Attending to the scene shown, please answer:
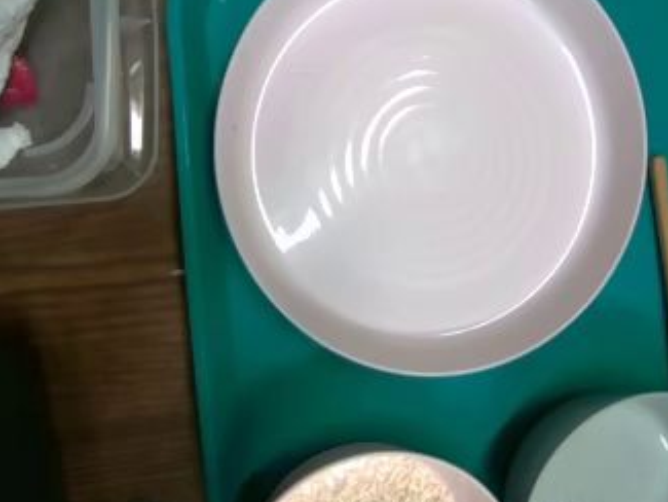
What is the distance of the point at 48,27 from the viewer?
0.270 metres

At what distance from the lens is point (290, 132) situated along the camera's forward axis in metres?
0.284

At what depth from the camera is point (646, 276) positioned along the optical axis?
0.319 meters

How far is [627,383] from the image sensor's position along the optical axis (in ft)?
1.053

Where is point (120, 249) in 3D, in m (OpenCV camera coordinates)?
(-0.089, 0.000, 0.283)

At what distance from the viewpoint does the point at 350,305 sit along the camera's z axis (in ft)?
0.958

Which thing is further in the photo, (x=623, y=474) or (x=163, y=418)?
(x=623, y=474)

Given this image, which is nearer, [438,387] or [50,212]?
[50,212]

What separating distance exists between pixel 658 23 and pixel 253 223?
8.30 inches

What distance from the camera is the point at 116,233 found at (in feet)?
0.927

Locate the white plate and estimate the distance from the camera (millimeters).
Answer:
[432,140], 294 millimeters

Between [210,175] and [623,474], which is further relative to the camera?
[623,474]

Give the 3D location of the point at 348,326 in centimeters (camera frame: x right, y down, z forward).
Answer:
(0.6, 3.3, 29.0)

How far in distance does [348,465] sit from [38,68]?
0.676 ft

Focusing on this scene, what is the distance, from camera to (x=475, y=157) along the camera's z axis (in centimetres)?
29.7

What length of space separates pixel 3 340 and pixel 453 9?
23.3 cm

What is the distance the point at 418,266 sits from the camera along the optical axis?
11.66 inches

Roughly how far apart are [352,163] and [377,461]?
0.131 m

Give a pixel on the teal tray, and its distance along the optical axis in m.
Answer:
[204, 398], 0.280 m
